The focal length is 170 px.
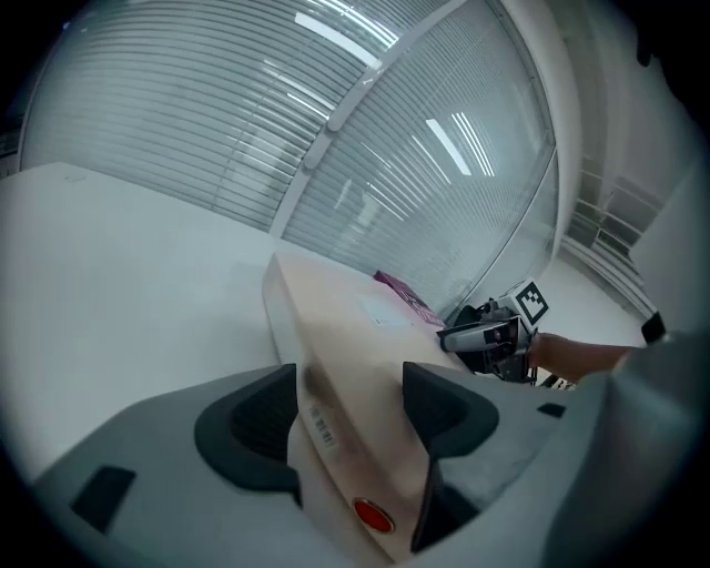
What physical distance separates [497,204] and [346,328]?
967mm

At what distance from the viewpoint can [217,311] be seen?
15.0cm

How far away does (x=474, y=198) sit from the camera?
56.4 cm

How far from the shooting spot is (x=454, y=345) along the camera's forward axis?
0.663 feet

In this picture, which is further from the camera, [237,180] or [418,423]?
[237,180]

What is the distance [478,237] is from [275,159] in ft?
2.925

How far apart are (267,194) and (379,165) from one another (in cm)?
29.6

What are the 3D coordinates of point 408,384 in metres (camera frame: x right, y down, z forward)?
(0.030, 0.057, 0.084)

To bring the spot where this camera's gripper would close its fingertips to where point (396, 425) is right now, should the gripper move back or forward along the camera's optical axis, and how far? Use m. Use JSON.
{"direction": "back", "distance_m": 0.032}

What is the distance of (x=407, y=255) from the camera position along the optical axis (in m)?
0.609

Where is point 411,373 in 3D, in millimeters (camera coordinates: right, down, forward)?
(30, 49, 83)

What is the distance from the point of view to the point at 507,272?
99.6 cm

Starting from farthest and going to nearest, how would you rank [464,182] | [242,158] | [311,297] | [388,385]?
1. [464,182]
2. [242,158]
3. [311,297]
4. [388,385]

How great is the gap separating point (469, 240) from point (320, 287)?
0.824 m

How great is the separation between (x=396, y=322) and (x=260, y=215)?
391 mm

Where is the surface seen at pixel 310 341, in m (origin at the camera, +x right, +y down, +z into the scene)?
(-0.029, 0.036, 0.099)

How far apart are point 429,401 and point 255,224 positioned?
45.4 centimetres

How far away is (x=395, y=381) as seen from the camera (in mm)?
104

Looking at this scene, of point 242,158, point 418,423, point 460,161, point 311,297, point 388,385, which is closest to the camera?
point 418,423

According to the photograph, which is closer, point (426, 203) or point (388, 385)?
point (388, 385)

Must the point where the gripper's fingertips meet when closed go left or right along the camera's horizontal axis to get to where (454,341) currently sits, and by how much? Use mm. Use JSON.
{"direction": "right", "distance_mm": 126}

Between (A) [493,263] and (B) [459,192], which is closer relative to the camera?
(B) [459,192]

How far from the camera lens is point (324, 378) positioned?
0.087 meters

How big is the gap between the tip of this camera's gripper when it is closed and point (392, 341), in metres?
0.032

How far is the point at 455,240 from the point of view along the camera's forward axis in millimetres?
660

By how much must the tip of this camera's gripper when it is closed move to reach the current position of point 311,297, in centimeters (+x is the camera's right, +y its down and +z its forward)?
(-4.2, -4.2, 1.6)

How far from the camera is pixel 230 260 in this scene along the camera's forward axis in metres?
0.224
